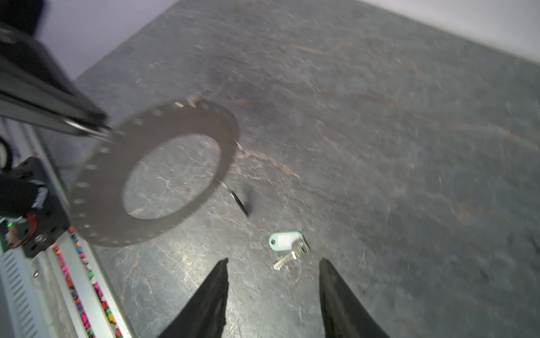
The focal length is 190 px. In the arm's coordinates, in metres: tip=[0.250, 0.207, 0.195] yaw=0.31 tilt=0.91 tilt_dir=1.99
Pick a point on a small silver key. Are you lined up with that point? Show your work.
Small silver key: pixel (301, 250)
Going straight down, the gripper lands at: (289, 261)
Gap right in the picture ~ 0.017 m
Gap up in the picture ~ 0.013 m
Picture right, in the arm's axes = (cos(yaw), sin(yaw)) = (cos(0.31), sin(0.31)) = (0.952, 0.305)
Picture up, in the arm's axes = (-sin(yaw), cos(yaw)) = (-0.305, 0.952)
Move = gap right * picture right + gap up * picture up = 0.017 * (0.952, 0.305) + 0.013 * (-0.305, 0.952) = (0.012, 0.018) m
Goal = tip + move = (0.250, 0.207) + (0.012, 0.018) = (0.262, 0.225) m
Length of the move = sqrt(0.012**2 + 0.018**2) = 0.022 m
Lined up (within 0.02 m)? 0.022 >= 0.02, so no
